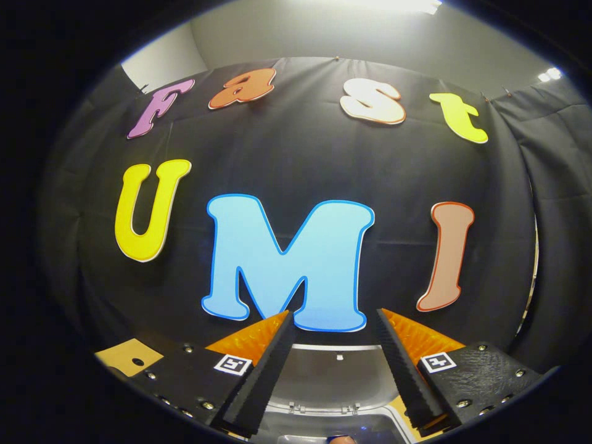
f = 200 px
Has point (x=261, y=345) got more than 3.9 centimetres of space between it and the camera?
yep
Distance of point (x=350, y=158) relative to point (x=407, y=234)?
~21.4 centimetres
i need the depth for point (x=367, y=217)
~34.8 centimetres
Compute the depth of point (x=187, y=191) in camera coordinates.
~41.1 centimetres
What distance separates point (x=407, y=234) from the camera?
~34.4 centimetres
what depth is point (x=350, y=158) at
~38.1 centimetres
